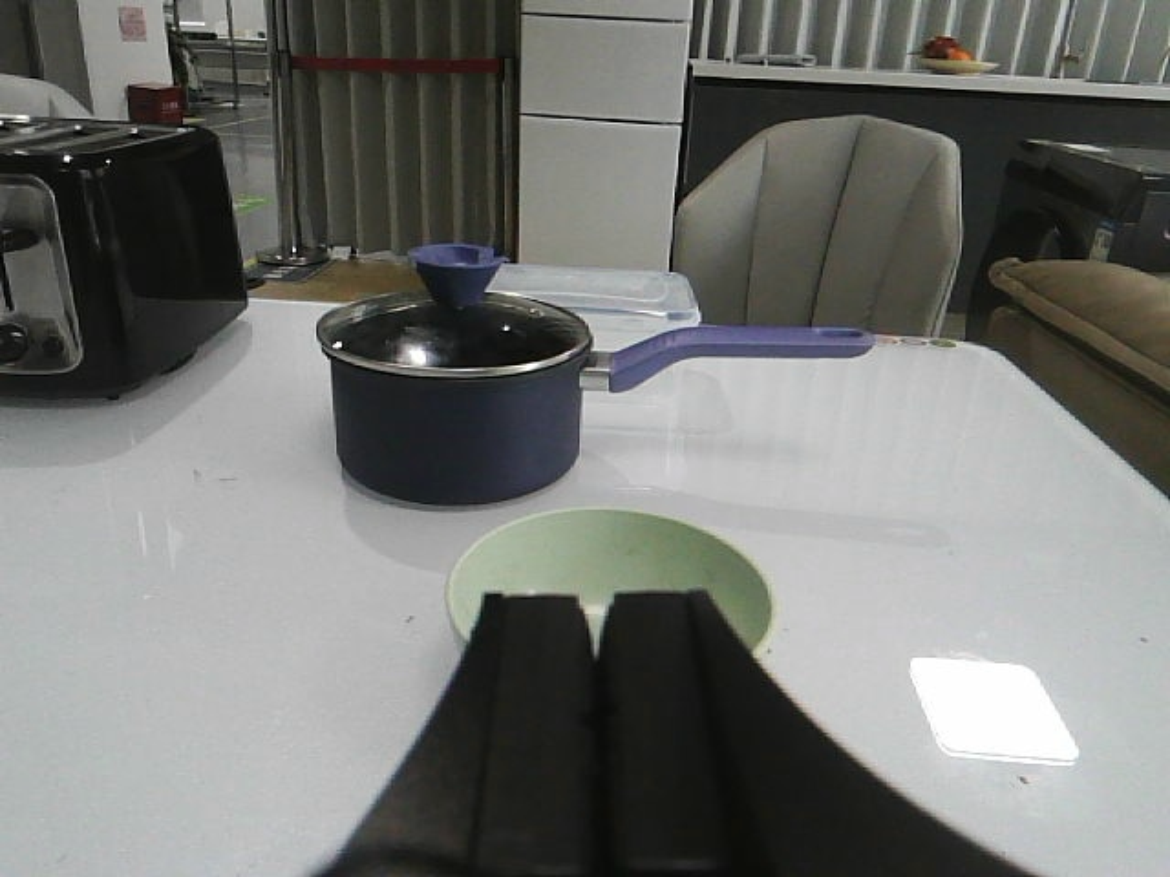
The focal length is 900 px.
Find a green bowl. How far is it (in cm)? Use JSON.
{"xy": [609, 570], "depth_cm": 43.4}
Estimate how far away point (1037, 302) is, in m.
1.574
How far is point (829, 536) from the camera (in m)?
0.538
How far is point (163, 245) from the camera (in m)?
0.690
